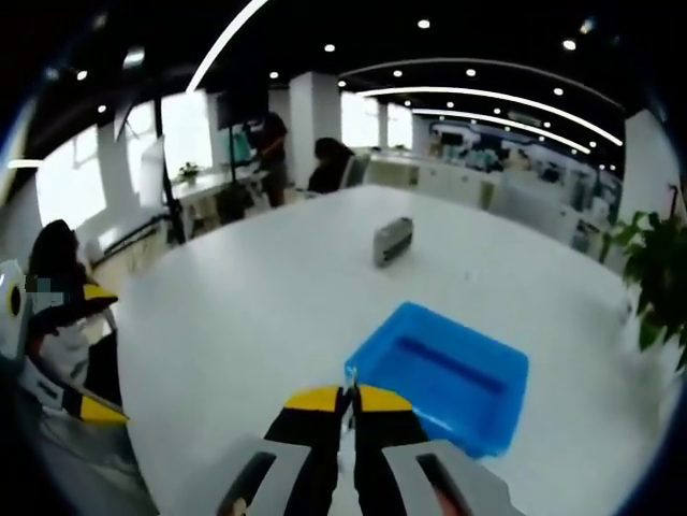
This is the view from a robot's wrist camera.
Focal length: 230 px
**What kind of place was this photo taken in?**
An open-plan office

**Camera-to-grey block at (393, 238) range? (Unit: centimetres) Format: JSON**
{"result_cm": 41.9}

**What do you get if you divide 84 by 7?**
Dividing 84 by 7 gives 12.

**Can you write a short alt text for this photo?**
A fisheye view of a gripper over a table with a blue tray and a small grey object on it.

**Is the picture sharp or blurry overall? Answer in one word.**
Blurry

